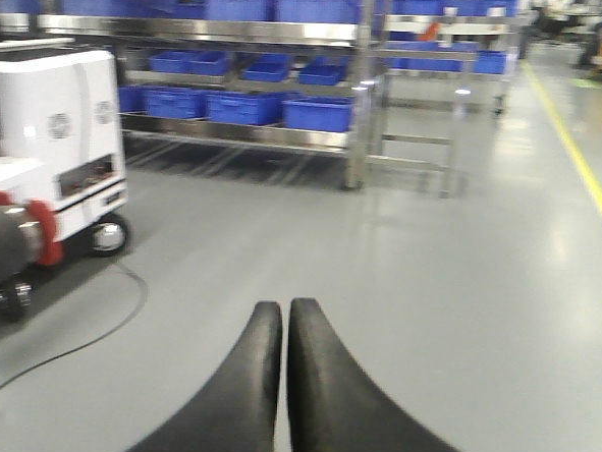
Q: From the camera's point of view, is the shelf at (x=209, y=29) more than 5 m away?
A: No.
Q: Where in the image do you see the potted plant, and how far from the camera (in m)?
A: Not in the image.
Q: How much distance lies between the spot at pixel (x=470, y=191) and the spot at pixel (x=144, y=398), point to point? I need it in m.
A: 2.20 m.
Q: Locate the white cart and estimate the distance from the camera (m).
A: (x=60, y=138), 1.76 m
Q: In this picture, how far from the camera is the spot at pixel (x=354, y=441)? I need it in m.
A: 0.07 m.
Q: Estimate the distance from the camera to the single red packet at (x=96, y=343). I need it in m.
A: No single red packet visible.
